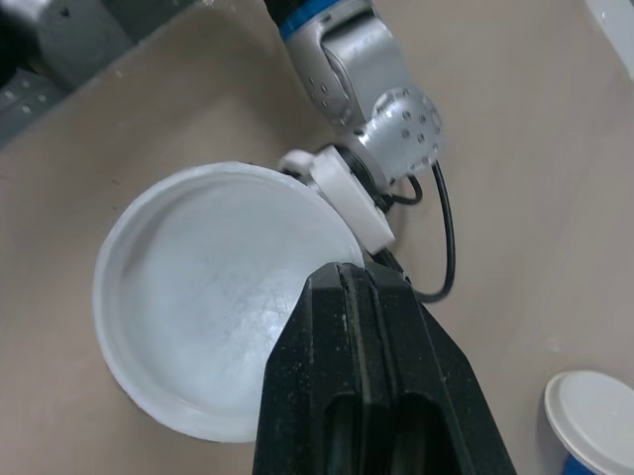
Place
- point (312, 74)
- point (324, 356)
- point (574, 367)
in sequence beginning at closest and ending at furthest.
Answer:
point (324, 356), point (312, 74), point (574, 367)

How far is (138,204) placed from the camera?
0.297ft

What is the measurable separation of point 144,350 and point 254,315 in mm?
29

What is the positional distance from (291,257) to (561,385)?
1.314ft

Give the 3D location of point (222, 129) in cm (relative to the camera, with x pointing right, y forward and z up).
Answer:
(-6.7, 26.8, 7.6)

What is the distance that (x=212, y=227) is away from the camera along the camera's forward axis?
10.1 centimetres

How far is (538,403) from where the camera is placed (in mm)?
385

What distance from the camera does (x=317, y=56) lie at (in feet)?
0.694

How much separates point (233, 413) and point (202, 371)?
1.3 centimetres

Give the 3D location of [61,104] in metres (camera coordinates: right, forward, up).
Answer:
(-0.154, 0.229, 0.081)

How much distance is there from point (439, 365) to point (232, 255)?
0.204 ft

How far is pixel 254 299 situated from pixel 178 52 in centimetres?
22.5

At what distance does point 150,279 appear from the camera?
0.100 metres

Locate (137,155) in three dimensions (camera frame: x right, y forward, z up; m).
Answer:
(-0.115, 0.243, 0.052)

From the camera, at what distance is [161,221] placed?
0.097 m

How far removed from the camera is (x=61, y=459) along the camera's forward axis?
0.209 meters

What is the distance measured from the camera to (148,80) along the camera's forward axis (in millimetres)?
251

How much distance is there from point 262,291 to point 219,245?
0.055 feet

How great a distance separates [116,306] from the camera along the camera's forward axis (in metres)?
0.094

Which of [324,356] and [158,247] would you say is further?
[158,247]

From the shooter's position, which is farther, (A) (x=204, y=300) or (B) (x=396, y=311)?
(A) (x=204, y=300)

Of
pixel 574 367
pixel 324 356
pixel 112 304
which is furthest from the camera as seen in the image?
pixel 574 367

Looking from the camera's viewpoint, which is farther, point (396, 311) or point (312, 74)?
point (312, 74)
